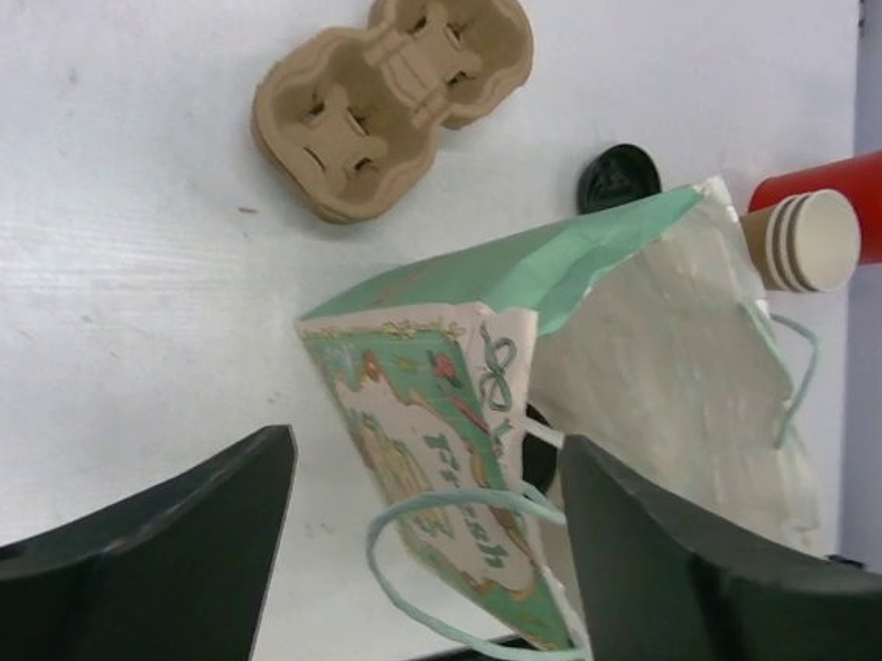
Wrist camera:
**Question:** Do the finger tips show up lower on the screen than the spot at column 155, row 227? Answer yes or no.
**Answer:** Yes.

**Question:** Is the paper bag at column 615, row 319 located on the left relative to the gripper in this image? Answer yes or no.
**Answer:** no

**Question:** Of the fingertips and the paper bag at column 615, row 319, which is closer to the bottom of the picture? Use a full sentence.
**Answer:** The fingertips are closer to the bottom edge than the paper bag at column 615, row 319.

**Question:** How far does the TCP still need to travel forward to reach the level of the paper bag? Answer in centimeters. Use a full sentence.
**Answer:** Along the tool axis, the paper bag sits beyond the tool tip by 16.6 centimetres.

